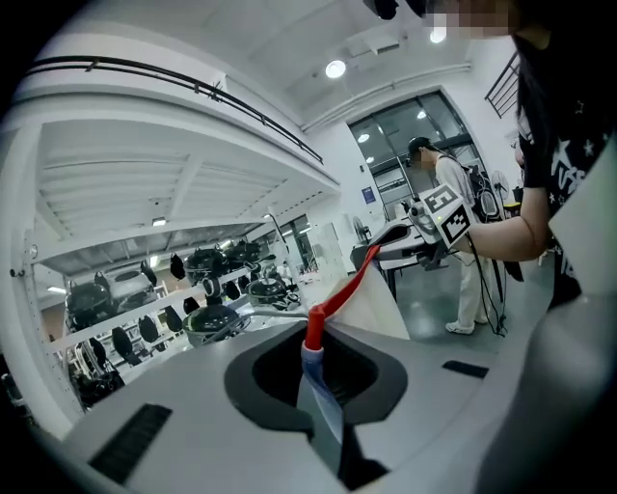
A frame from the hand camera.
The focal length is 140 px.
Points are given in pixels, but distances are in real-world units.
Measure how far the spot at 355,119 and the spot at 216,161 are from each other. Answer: 4.78 meters
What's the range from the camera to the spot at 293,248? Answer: 6.02 meters
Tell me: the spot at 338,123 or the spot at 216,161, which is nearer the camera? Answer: the spot at 216,161
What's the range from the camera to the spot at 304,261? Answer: 5.91 meters
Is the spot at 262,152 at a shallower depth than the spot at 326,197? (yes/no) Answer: yes
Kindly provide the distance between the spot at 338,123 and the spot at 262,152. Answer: 4.19 meters
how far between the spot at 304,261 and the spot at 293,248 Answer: 0.71 meters
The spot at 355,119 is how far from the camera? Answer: 3.86 meters
